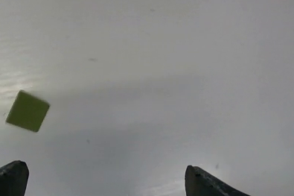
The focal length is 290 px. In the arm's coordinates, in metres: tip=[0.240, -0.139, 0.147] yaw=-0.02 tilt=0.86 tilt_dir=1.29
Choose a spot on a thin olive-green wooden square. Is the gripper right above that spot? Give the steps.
Thin olive-green wooden square: at (27, 111)
Going straight down, the gripper lands at: (69, 146)
Gap right in the picture ≈ -0.037 m
Gap up in the picture ≈ 0.033 m
Picture right, in the arm's axes = (cos(yaw), sin(yaw)) = (cos(-0.02), sin(-0.02)) = (1.000, -0.020)
Picture up, in the arm's axes = (-sin(yaw), cos(yaw)) = (0.020, 1.000)
Move = gap right × picture right + gap up × picture up = -0.037 × (1.000, -0.020) + 0.033 × (0.020, 1.000) = (-0.036, 0.034) m
New position = tip + move = (0.240, -0.139) + (-0.036, 0.034) = (0.204, -0.105) m
Length of the move = √((-0.036)² + 0.034²) = 0.050 m
Lined up (within 0.02 m)? 0.050 ≥ 0.02, so no
